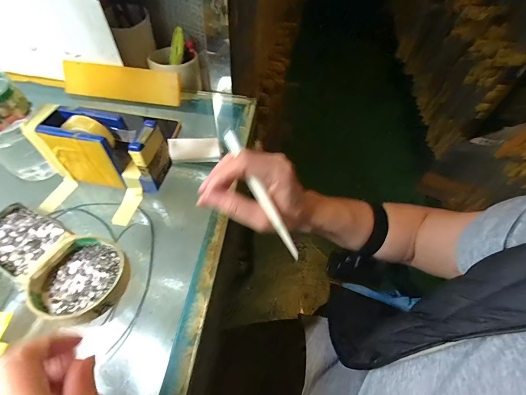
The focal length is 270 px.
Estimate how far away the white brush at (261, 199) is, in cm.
25.5
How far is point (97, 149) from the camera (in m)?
0.293
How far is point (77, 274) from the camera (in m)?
0.253
